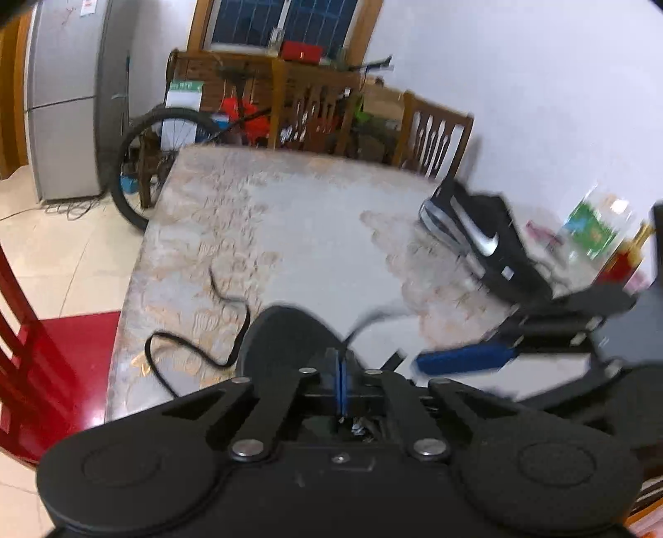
Operator: What's the range from the camera to the surface at (228, 114)?
Robot: Depth: 1.565 m.
Operator: The surface at (574, 366) — depth?
Robot: It's 0.389 m away.
Operator: Which is farther out, the surface at (287, 78) or the surface at (425, 61)?
Robot: The surface at (425, 61) is further away.
Operator: How far is the surface at (287, 78) to the surface at (228, 114)?
Robot: Around 0.796 m.
Operator: Distance of the surface at (539, 217) from the lens?
Robot: 0.925 m, roughly.
Operator: What's the distance between the surface at (539, 217) and the surface at (574, 366)?
Robot: I get 0.730 m.
Operator: how much deeper in the frame is the surface at (81, 234) than the surface at (178, 217)
Robot: That's about 0.829 m.
Operator: Estimate how far the surface at (425, 61) lies from the surface at (178, 217) in the physical scene.
Robot: approx 2.042 m
